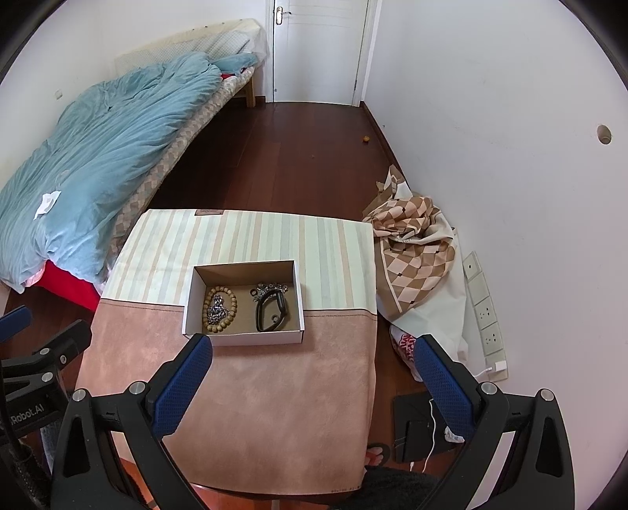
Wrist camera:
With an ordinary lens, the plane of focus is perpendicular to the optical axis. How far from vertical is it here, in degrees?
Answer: 55 deg
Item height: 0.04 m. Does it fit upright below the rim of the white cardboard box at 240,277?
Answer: yes
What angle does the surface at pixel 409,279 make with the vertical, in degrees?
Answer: 65 deg
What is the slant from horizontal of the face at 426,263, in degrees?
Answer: 44 deg
